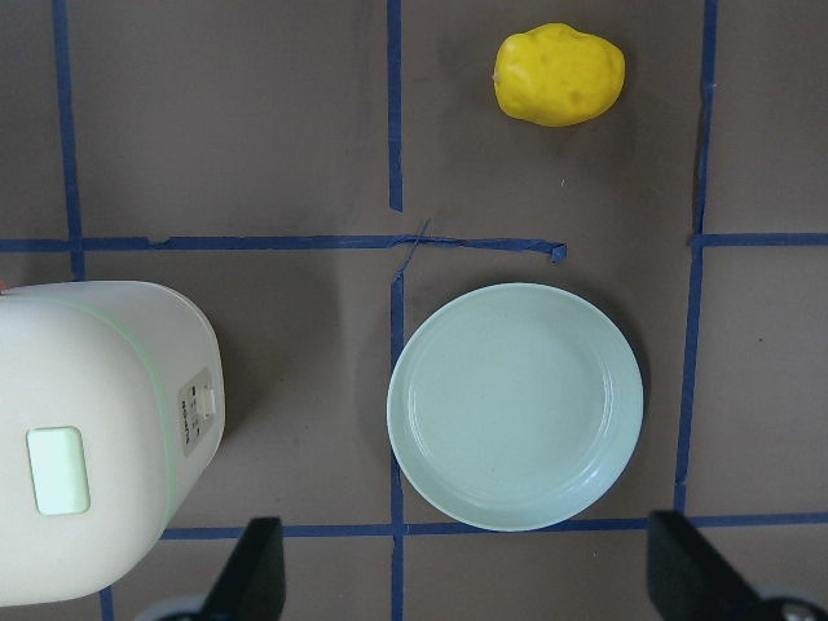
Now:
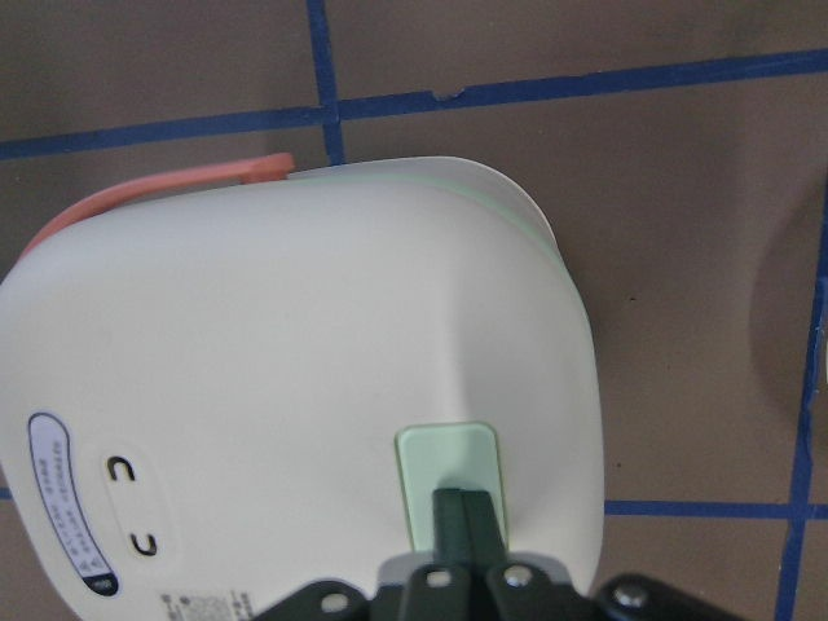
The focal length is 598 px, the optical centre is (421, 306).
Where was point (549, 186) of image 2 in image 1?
[224, 304]
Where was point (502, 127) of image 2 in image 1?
[194, 264]
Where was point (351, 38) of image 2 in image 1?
[93, 199]
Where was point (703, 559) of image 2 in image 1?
[338, 570]
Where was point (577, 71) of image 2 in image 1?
[240, 235]
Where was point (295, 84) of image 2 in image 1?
[52, 224]
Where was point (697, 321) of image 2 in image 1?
[322, 396]
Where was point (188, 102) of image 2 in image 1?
out of view
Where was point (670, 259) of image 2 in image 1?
[303, 355]
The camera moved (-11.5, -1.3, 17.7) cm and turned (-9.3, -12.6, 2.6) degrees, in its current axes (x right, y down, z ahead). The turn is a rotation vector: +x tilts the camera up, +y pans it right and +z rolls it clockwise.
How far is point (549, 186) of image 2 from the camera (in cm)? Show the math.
In image 1: (224, 304)
Lens distortion: small
Corrected for the turn = (224, 304) rotated by (9.3, 12.6, -2.6) degrees = (359, 214)
Disparity in x = 359 - 549 = -190 px
Pixels from centre = 359 - 421 = -62 px
Depth = (focal length * move right - pixels from centre * move ahead) / disparity = (598 * (-11.5) - (-62) * 17.7) / (-190) = (-6877 - (-1097.4)) / (-190) = -5779.6 / (-190) = 30.4 cm
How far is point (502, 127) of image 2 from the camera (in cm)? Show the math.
In image 1: (194, 264)
Lens distortion: small
Corrected for the turn = (194, 264) rotated by (9.3, 12.6, -2.6) degrees = (328, 177)
Disparity in x = 328 - 502 = -174 px
Pixels from centre = 328 - 421 = -93 px
Depth = (focal length * move right - pixels from centre * move ahead) / disparity = (598 * (-11.5) - (-93) * 17.7) / (-174) = (-6877 - (-1646.1)) / (-174) = -5230.9 / (-174) = 30.1 cm
